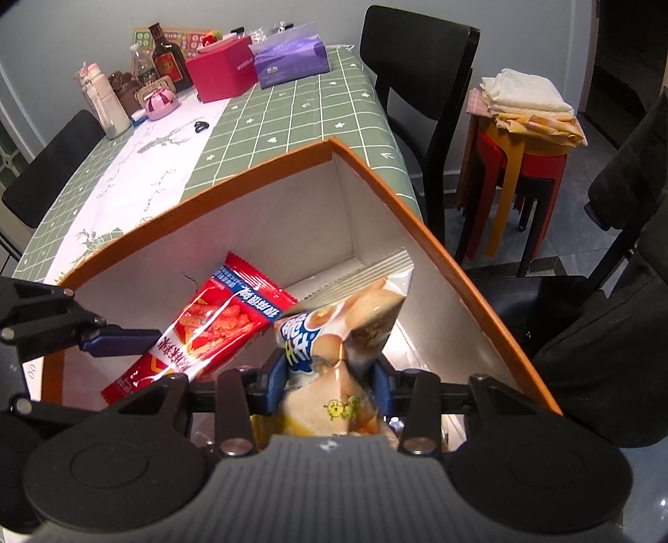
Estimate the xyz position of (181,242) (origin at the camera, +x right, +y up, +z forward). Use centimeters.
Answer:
(-9.4, 2.6, 18.1)

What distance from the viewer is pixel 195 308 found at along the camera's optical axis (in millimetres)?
189

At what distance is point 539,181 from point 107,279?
3.042 feet

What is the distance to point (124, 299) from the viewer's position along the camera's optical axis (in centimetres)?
19.1

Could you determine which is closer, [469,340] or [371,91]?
[469,340]

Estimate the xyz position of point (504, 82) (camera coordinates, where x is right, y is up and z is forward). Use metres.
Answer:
(0.459, 0.526, 0.600)

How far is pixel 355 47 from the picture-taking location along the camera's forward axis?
2.295ft

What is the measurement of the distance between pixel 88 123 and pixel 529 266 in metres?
1.63

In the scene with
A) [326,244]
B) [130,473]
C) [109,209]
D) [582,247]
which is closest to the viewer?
[130,473]

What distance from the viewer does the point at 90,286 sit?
6.67 inches

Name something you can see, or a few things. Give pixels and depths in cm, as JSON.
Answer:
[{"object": "red cube box", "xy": [224, 74], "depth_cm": 51.9}, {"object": "purple tissue pack", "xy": [289, 58], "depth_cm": 50.5}, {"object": "beige biscuit bag", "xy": [354, 329], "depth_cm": 10.6}]

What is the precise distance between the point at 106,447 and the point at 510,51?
1184 millimetres

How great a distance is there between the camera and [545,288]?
1.711 ft

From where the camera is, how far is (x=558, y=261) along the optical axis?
101.7 centimetres

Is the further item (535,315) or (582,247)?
(582,247)

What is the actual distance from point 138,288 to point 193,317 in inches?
2.03

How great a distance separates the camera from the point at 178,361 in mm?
170

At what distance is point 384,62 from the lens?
521mm
